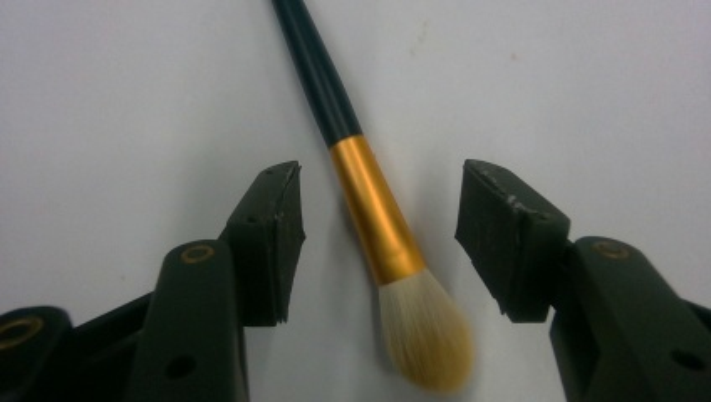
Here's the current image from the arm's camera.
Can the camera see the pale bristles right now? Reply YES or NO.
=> YES
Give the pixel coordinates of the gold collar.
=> (374, 208)
